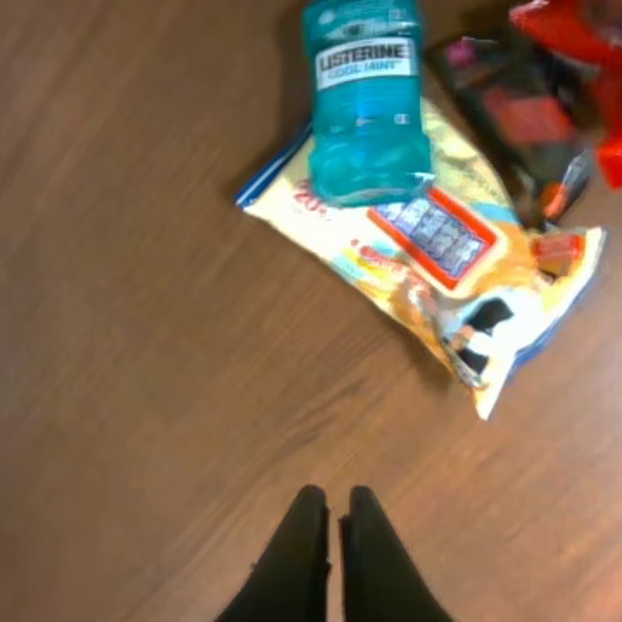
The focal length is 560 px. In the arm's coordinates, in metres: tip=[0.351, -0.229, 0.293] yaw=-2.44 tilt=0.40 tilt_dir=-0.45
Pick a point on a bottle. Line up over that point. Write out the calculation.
Bottle: pixel (368, 158)
Spot straight below the gripper: (408, 332)
Gap right in the image ≈ -0.023 m
Gap up in the image ≈ 0.110 m
Image right, in the arm's axes = (cos(yaw), sin(yaw)) = (cos(-2.44), sin(-2.44)) = (-0.764, -0.645)
Image up, in the arm's axes = (-sin(yaw), cos(yaw)) = (0.645, -0.764)
Move = gap right × image right + gap up × image up = -0.023 × (-0.764, -0.645) + 0.110 × (0.645, -0.764) = (0.089, -0.069) m
Goal = tip + move = (0.351, -0.229) + (0.089, -0.069) = (0.440, -0.298) m
Distance to move = √(0.089² + (-0.069)²) = 0.113 m
Lined up already (within 0.02 m)? 0.113 ≥ 0.02, so no
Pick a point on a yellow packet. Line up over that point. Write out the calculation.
Yellow packet: pixel (477, 279)
Spot straight below the gripper: (408, 332)
Gap right in the image ≈ 0.042 m
Gap up in the image ≈ 0.039 m
Image right, in the arm's axes = (cos(yaw), sin(yaw)) = (cos(-2.44), sin(-2.44)) = (-0.764, -0.645)
Image up, in the arm's axes = (-sin(yaw), cos(yaw)) = (0.645, -0.764)
Move = gap right × image right + gap up × image up = 0.042 × (-0.764, -0.645) + 0.039 × (0.645, -0.764) = (-0.007, -0.057) m
Goal = tip + move = (0.351, -0.229) + (-0.007, -0.057) = (0.344, -0.286) m
Distance to move = √((-0.007)² + (-0.057)²) = 0.057 m
Lined up already (within 0.02 m)? 0.057 ≥ 0.02, so no
